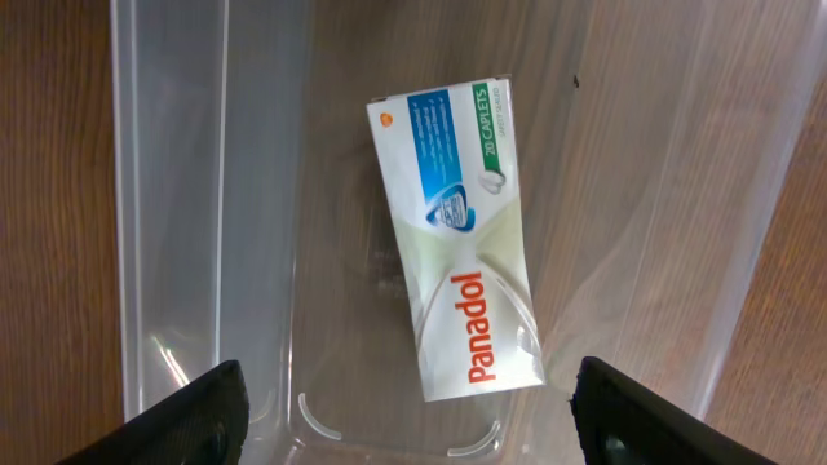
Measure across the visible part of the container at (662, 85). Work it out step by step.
Real size ≈ 29.5 cm
Edges: (119, 231), (764, 231)
Apparent size = 764 - 119 = 645 px
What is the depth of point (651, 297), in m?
0.194
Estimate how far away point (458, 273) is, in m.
0.157
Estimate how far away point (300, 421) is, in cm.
21.6
